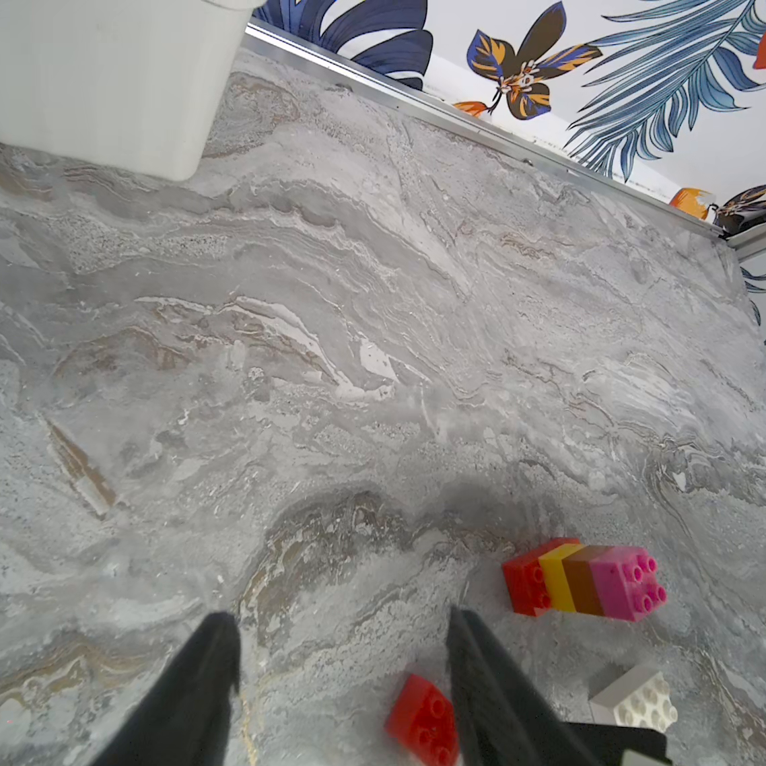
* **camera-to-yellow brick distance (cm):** 29.8
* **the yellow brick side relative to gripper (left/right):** right
